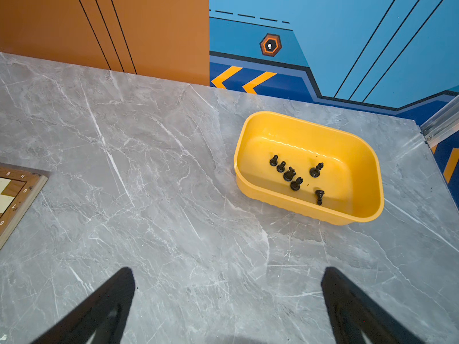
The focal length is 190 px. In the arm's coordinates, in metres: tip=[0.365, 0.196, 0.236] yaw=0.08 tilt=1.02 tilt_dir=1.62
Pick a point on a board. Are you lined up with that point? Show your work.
Board: at (5, 205)
Going straight down, the gripper lands at: (218, 288)
Error right in the image ≈ -0.339 m
Error up in the image ≈ 0.106 m
Image right, in the arm's axes = (cos(yaw), sin(yaw)) = (cos(0.08), sin(0.08)) = (0.997, 0.080)
Image up, in the arm's axes = (-sin(yaw), cos(yaw)) = (-0.080, 0.997)
Move = error right × image right + error up × image up = -0.339 × (0.997, 0.080) + 0.106 × (-0.080, 0.997) = (-0.346, 0.079) m
New position = tip + move = (0.365, 0.196) + (-0.346, 0.079) = (0.019, 0.275) m
Distance to move = √((-0.346)² + 0.079²) = 0.355 m
Lined up (within 0.02 m)? 0.355 ≥ 0.02, so no
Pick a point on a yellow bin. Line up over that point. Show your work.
Yellow bin: at (305, 144)
Going straight down, the gripper lands at: (218, 288)
Error right in the image ≈ 0.178 m
Error up in the image ≈ 0.242 m
Image right, in the arm's axes = (cos(yaw), sin(yaw)) = (cos(0.08), sin(0.08)) = (0.997, 0.080)
Image up, in the arm's axes = (-sin(yaw), cos(yaw)) = (-0.080, 0.997)
Move = error right × image right + error up × image up = 0.178 × (0.997, 0.080) + 0.242 × (-0.080, 0.997) = (0.158, 0.256) m
New position = tip + move = (0.365, 0.196) + (0.158, 0.256) = (0.523, 0.452) m
Distance to move = √(0.158² + 0.256²) = 0.301 m
Already lined up (within 0.02 m)? 0.301 ≥ 0.02, so no
